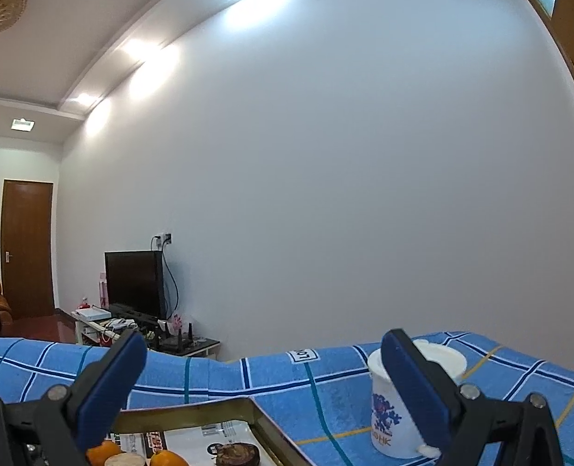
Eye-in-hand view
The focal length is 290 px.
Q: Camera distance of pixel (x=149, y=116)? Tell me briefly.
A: It's roughly 6.6 feet from the lens.
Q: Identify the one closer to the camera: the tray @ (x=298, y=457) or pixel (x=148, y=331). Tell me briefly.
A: The nearer one is the tray @ (x=298, y=457).
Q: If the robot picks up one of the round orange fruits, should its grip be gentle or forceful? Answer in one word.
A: Gentle
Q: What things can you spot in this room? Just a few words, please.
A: Fruit, box, white container, blue cloth, television, door
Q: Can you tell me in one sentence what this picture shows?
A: A gripper's two dark fingers reach over a blue striped surface holding an open box of fruit and a white container, with a tall pale wall, a television and a brown door behind.
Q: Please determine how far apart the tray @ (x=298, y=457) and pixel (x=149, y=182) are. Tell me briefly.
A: Around 7.0 feet.
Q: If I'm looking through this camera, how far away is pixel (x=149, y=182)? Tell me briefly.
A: Estimated at 6.4 feet.
